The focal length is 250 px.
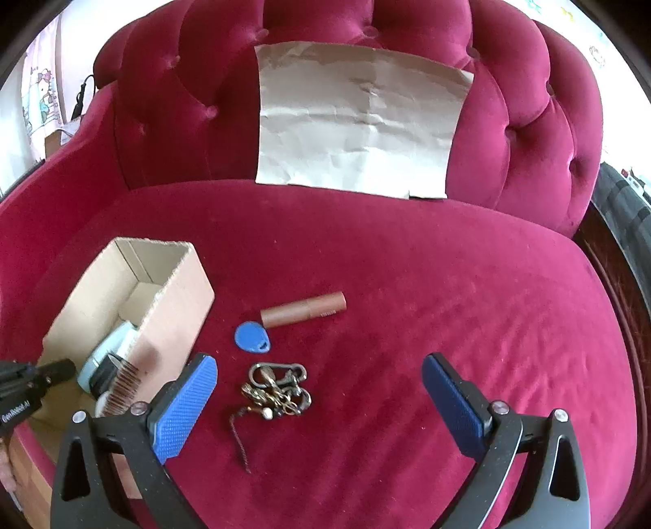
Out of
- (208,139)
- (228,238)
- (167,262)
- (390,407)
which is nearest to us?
(390,407)

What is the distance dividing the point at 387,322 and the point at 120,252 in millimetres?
285

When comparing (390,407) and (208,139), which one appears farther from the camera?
(208,139)

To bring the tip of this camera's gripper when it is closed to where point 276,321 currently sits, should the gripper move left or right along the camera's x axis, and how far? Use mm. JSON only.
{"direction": "left", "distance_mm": 39}

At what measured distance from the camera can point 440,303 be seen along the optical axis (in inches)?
9.04

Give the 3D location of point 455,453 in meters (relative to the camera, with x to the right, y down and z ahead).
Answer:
(0.105, 0.133, 0.142)

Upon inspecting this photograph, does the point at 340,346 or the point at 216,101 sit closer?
the point at 340,346

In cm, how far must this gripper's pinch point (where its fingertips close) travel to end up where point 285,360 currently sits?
7.9

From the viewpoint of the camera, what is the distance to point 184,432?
7.1cm

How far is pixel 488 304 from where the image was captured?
0.744 ft

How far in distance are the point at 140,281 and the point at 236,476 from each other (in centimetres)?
23.2

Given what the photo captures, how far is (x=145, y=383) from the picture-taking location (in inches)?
5.24

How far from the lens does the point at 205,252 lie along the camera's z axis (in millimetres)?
277

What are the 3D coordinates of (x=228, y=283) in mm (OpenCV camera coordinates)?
(-95, 1, 247)

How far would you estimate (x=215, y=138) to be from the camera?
37.4 centimetres

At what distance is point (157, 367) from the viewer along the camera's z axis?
148 millimetres

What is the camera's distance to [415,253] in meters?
0.27

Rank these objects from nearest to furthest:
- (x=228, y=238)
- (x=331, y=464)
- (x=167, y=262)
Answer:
(x=331, y=464)
(x=167, y=262)
(x=228, y=238)

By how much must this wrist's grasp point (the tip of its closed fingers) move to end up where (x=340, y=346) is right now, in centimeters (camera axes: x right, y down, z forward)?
(1.5, 1.7, 7.6)

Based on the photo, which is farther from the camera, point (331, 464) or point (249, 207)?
point (249, 207)

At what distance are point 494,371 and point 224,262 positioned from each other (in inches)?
11.81

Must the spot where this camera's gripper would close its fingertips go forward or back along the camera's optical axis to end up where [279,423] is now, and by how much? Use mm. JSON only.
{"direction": "forward", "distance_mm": 34}

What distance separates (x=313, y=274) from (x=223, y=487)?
0.21 m

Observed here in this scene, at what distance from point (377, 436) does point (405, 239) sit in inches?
8.68

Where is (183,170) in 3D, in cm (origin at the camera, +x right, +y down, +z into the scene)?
(-28.1, -22.8, 42.0)

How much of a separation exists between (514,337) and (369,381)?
0.16 metres

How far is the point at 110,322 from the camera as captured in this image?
0.20 meters
